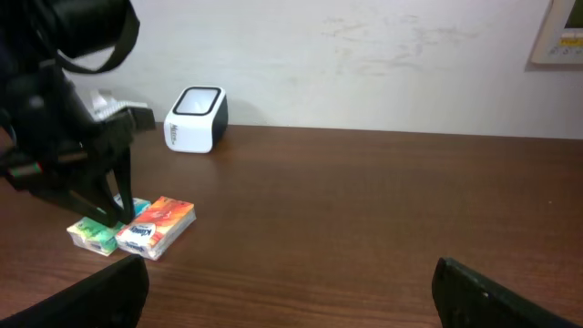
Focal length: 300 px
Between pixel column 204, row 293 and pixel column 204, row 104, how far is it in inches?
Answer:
roughly 14.0 inches
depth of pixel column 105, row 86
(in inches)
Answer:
The camera is 25.5 inches from pixel column 105, row 86.
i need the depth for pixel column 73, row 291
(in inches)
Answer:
About 2.7 inches.
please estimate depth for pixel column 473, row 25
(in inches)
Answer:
Somewhere near 19.8 inches.
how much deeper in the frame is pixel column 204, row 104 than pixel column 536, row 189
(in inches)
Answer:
My estimate is 4.5 inches.
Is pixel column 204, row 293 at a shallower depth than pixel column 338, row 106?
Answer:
yes
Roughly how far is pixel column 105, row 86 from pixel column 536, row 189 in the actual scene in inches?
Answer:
Looks like 32.5 inches.
